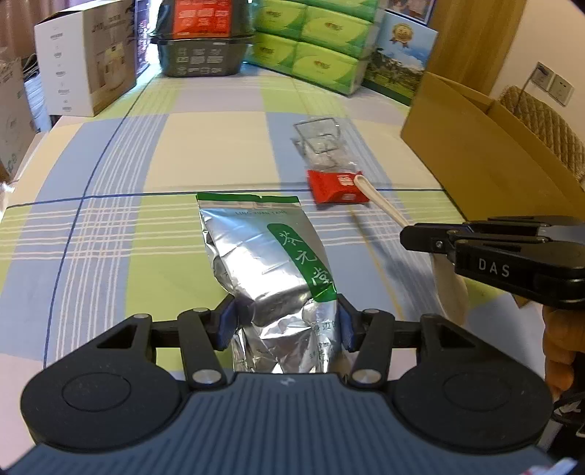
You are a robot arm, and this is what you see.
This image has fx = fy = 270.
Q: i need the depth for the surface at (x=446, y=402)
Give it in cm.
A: 4.5 cm.
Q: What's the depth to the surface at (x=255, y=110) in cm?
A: 38.6 cm.
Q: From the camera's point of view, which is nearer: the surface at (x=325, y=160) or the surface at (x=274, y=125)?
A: The surface at (x=325, y=160).
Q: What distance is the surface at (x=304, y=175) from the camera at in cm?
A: 30.4 cm.
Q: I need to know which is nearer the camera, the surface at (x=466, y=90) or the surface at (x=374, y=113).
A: The surface at (x=466, y=90).
